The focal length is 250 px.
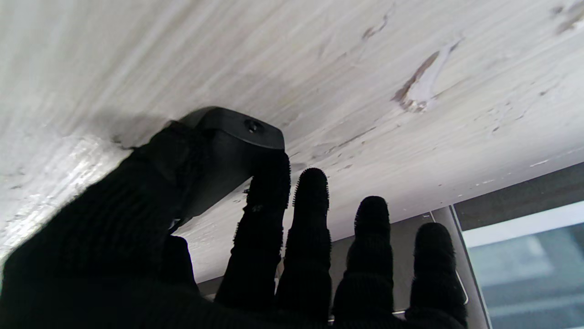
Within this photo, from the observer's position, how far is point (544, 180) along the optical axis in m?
0.38

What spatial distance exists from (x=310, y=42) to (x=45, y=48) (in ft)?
0.24

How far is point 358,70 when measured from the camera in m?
0.10

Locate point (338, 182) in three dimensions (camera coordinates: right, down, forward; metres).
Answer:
(0.039, 0.011, 0.198)

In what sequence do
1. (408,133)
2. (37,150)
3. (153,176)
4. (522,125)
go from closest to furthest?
(153,176)
(37,150)
(408,133)
(522,125)

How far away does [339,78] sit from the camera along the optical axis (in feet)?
0.32

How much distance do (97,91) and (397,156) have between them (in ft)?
0.56

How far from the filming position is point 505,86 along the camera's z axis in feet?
0.41

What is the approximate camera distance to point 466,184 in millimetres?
296

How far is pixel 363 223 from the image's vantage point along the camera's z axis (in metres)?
0.13

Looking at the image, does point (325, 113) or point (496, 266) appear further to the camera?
point (496, 266)

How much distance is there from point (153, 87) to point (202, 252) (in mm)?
298

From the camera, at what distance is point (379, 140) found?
0.15 metres

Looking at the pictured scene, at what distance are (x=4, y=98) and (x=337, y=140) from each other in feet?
0.43

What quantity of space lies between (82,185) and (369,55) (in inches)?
5.81

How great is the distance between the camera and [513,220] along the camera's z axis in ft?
1.28

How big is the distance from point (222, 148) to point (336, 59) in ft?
0.17

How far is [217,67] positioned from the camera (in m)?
0.08

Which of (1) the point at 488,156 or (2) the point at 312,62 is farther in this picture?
(1) the point at 488,156

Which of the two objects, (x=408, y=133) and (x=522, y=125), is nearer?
(x=408, y=133)

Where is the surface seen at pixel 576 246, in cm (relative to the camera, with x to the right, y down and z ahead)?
(40.6, 11.1, 34.2)

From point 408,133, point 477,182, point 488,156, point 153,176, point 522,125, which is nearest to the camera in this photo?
point 153,176

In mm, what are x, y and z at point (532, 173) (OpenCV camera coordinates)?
(309, 7, 312)
